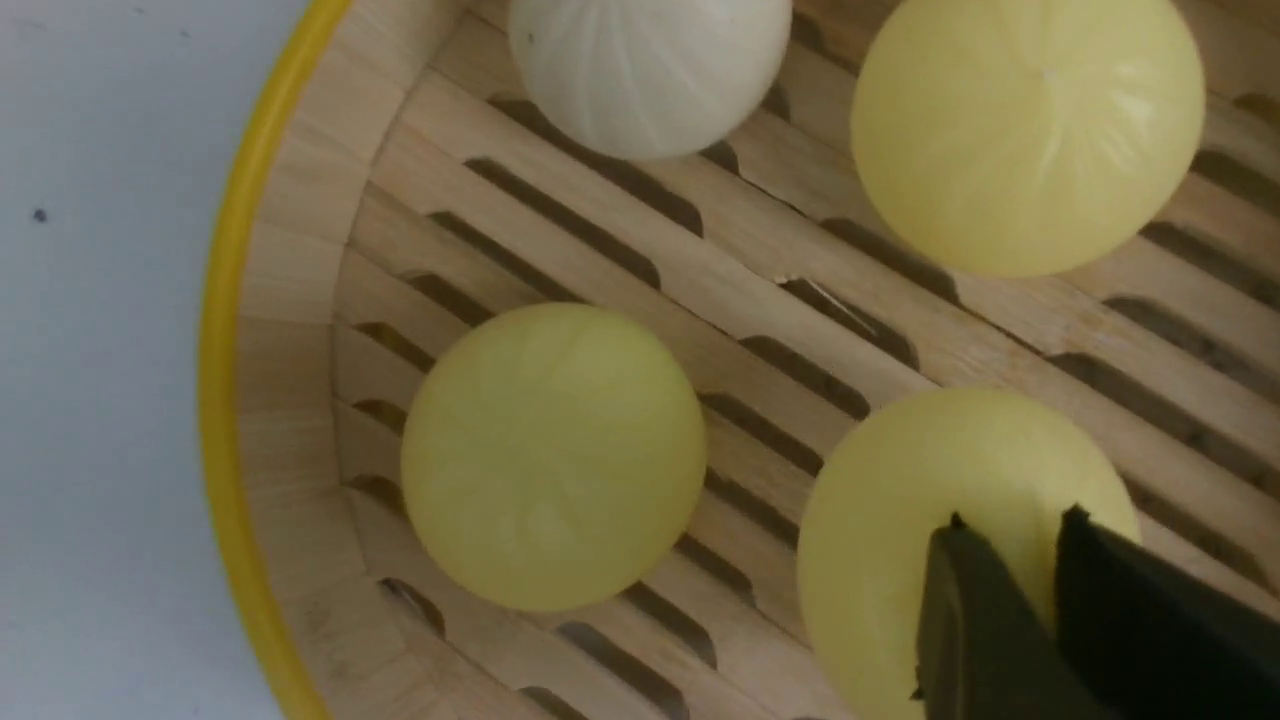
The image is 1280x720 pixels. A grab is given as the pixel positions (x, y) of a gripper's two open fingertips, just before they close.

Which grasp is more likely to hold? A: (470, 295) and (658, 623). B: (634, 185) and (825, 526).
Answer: A

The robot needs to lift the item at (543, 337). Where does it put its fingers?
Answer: [[547, 260], [594, 649]]

